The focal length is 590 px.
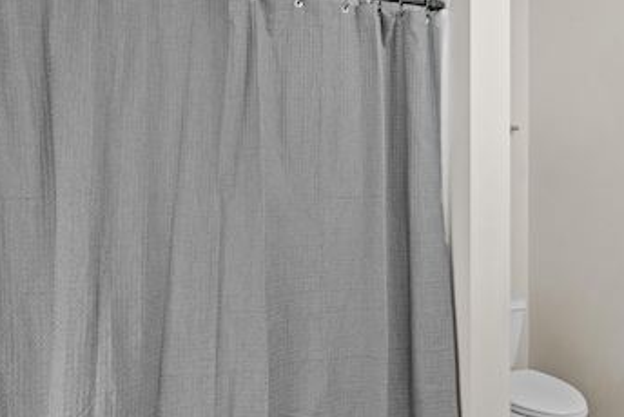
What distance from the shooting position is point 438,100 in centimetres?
188

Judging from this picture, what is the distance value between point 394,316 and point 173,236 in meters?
0.74

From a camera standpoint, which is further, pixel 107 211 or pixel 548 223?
pixel 548 223

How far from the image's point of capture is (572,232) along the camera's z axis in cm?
259

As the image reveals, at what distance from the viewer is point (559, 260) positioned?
8.80ft

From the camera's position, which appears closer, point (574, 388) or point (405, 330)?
point (405, 330)

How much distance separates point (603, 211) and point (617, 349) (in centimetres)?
60

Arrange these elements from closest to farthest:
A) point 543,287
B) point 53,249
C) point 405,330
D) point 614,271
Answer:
1. point 53,249
2. point 405,330
3. point 614,271
4. point 543,287

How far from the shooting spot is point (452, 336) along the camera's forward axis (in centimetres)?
185

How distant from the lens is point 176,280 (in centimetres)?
166

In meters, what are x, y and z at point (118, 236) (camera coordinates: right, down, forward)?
(-0.50, 0.07, 1.63)

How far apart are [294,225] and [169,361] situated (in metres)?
0.50

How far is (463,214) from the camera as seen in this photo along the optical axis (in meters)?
1.83

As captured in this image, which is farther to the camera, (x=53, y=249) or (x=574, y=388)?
(x=574, y=388)

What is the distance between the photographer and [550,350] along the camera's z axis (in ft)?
9.12

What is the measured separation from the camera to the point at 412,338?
186 cm

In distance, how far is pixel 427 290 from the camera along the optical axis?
1.83 meters

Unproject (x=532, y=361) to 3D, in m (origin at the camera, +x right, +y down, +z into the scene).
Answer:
(1.14, 0.79, 2.91)

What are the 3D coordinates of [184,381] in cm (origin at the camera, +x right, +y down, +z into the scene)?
(-34, 47, 166)

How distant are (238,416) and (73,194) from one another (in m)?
0.74

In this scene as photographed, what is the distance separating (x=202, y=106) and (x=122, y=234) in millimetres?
407

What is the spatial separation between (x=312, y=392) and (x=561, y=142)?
1697mm

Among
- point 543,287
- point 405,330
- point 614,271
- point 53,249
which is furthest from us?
point 543,287
